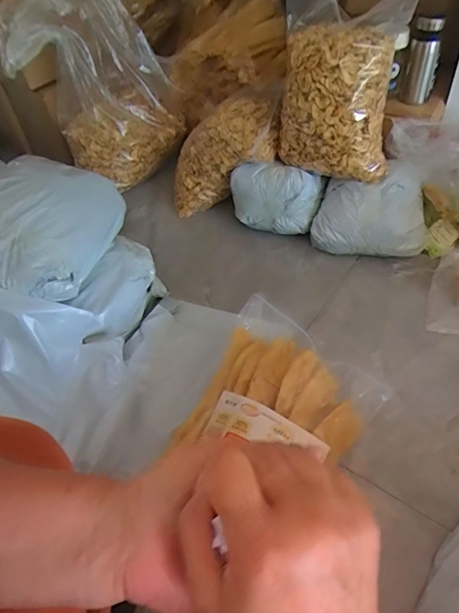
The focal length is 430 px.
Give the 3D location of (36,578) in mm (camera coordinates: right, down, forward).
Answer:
(-101, 142, 233)

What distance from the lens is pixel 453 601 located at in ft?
1.93

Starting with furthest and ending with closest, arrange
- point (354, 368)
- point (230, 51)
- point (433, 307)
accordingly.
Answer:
point (230, 51), point (433, 307), point (354, 368)

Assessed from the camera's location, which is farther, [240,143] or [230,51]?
[230,51]

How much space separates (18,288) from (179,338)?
339mm

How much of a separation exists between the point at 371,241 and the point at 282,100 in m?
0.39

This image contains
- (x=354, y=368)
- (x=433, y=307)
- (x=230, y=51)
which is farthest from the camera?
(x=230, y=51)

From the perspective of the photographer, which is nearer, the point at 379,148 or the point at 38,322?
the point at 38,322

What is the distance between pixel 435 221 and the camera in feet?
3.46

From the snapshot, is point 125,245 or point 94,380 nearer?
point 94,380

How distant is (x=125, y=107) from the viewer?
4.051 ft

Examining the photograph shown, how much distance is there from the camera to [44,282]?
2.466ft

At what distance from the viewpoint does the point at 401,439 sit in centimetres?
78.7

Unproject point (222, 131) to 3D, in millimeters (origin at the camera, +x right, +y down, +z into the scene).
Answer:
(-18, -433, 1061)

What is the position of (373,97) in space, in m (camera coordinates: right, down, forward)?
(0.306, -0.446, 0.907)

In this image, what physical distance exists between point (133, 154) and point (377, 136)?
0.69 m

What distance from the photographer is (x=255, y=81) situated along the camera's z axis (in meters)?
1.22

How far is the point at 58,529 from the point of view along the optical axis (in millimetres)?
238

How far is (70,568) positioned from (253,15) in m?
1.42

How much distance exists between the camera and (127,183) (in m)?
1.32

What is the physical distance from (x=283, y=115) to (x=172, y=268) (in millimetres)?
513

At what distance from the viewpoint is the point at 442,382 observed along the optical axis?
0.85m

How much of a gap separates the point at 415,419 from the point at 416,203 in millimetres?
500
